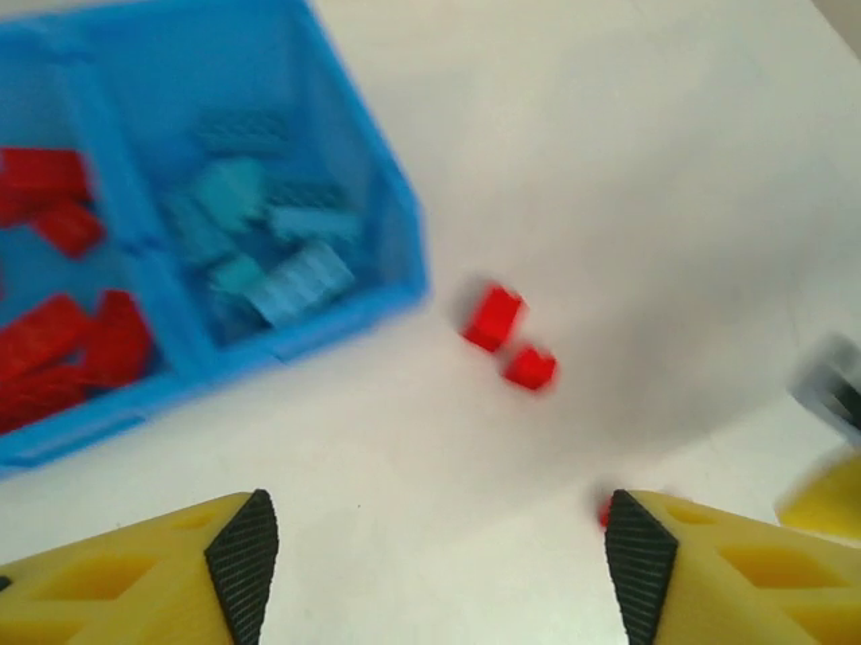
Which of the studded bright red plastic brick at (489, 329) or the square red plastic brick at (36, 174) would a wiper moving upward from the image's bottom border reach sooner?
The studded bright red plastic brick

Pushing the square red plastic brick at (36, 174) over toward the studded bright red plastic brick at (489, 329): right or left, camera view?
Right

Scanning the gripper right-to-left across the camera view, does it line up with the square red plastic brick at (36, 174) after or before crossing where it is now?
After

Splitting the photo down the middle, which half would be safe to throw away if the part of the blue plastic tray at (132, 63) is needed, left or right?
Right

